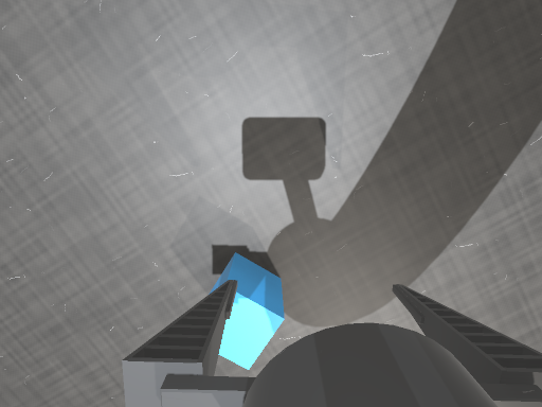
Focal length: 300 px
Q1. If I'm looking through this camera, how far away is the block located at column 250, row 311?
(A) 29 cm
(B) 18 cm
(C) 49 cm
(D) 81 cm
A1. (B) 18 cm

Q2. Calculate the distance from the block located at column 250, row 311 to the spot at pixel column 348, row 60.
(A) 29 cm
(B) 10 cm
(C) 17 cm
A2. (C) 17 cm

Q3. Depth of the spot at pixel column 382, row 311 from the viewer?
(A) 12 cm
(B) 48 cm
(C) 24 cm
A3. (C) 24 cm

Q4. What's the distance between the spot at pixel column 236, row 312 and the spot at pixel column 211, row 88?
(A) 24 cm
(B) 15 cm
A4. (B) 15 cm

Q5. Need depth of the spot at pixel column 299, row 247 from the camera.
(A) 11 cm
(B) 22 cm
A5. (B) 22 cm

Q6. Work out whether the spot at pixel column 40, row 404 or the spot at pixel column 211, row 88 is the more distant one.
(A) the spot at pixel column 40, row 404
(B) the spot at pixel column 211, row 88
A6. (A) the spot at pixel column 40, row 404

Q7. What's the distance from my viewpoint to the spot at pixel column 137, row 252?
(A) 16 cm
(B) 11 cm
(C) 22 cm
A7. (C) 22 cm

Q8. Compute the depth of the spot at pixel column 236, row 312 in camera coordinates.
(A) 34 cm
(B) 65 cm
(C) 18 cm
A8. (C) 18 cm

